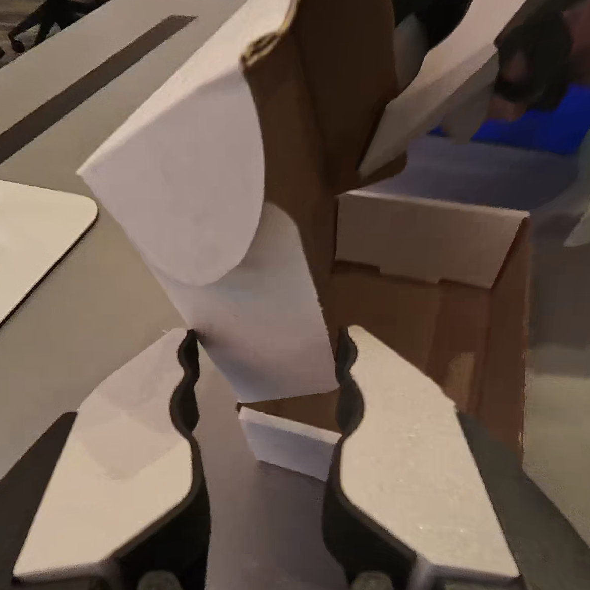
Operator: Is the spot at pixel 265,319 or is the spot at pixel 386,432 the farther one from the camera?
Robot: spot at pixel 265,319
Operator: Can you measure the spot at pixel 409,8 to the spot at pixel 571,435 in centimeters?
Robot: 21.9
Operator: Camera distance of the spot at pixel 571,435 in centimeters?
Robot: 20.2
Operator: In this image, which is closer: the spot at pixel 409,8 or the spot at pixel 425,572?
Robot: spot at pixel 425,572
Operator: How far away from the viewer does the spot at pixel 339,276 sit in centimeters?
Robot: 28.4
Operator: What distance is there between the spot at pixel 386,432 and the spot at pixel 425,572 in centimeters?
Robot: 3.0
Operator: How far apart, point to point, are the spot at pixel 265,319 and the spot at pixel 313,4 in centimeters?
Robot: 8.7
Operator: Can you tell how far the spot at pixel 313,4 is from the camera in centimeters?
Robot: 12.8
